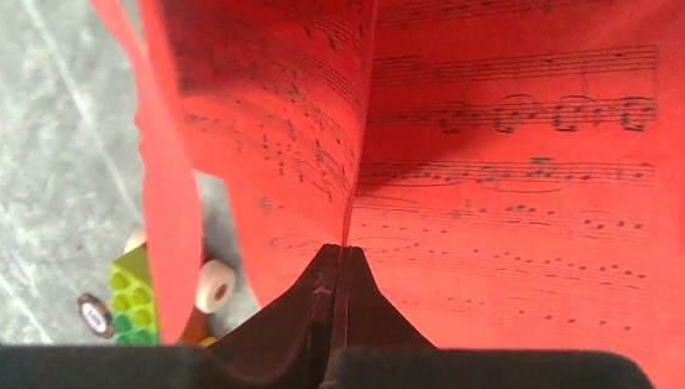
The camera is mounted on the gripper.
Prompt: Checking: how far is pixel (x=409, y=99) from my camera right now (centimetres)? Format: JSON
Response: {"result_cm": 20.1}

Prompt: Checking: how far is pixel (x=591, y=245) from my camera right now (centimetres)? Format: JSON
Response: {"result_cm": 18.6}

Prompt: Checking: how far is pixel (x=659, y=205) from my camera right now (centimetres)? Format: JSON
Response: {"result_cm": 16.8}

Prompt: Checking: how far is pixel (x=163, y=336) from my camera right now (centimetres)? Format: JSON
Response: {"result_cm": 29.2}

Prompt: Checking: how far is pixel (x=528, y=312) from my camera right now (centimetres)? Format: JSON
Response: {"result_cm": 21.1}

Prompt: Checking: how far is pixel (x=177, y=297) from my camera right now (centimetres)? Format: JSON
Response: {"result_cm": 29.1}

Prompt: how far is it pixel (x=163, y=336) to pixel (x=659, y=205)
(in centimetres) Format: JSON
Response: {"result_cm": 24.5}

